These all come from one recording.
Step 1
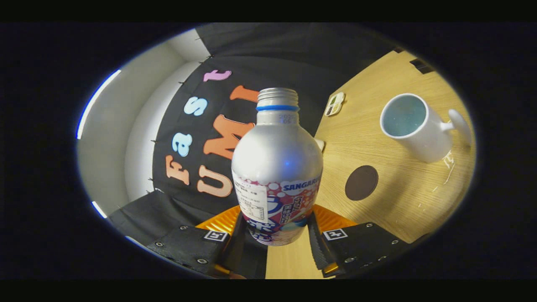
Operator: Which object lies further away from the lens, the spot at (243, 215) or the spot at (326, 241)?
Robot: The spot at (243, 215).
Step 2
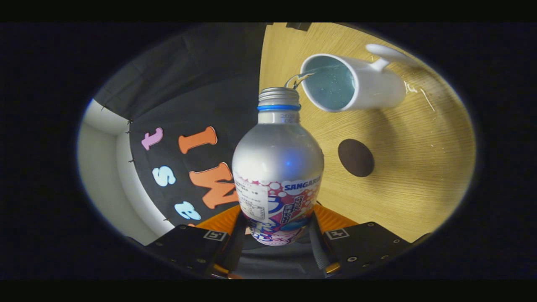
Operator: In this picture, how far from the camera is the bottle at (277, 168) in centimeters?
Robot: 7.4cm.
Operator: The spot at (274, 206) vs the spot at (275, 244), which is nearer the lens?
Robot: The spot at (274, 206).
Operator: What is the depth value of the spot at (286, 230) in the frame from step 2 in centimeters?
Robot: 10.1cm.
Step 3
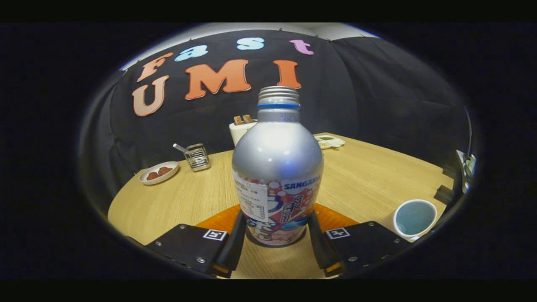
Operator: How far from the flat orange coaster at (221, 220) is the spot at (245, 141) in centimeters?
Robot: 7.9cm.
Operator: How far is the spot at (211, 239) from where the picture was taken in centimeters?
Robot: 6.6cm.
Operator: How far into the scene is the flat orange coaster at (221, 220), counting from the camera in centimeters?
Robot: 10.0cm.
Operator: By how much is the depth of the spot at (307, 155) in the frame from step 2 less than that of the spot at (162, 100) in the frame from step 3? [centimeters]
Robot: 39.4cm.
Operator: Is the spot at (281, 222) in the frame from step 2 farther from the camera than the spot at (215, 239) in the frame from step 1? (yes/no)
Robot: Yes.
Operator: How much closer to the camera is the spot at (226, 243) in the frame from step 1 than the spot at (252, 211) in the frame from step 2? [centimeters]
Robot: 2.6cm.
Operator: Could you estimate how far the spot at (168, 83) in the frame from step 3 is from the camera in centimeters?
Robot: 43.7cm.
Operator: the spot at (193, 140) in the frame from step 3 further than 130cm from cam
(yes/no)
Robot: No.
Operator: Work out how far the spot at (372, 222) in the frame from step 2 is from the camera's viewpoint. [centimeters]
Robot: 6.9cm.
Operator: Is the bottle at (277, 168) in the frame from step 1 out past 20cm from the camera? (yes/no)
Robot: No.
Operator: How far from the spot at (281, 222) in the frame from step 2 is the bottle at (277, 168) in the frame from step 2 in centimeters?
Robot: 5.3cm.
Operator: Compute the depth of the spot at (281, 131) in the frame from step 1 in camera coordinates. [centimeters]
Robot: 8.1cm.
